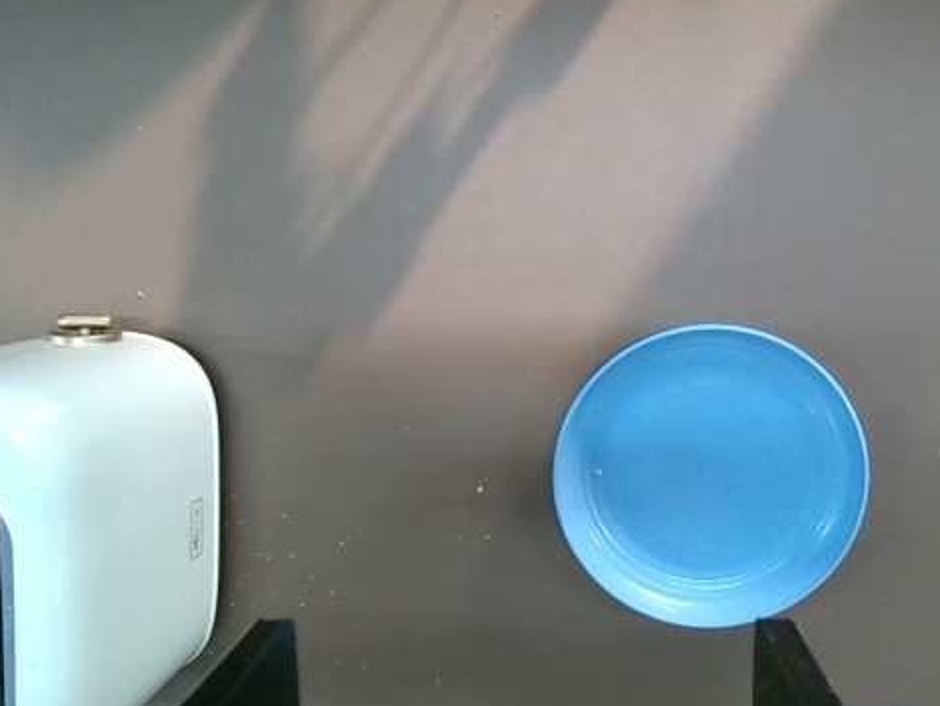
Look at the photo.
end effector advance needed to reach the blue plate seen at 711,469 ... 0.342 m.
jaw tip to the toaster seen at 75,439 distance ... 0.317 m.
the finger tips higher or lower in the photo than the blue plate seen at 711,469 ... Lower.
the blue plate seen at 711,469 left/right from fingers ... Right 0.098 m.
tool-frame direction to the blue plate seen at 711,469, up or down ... Down.
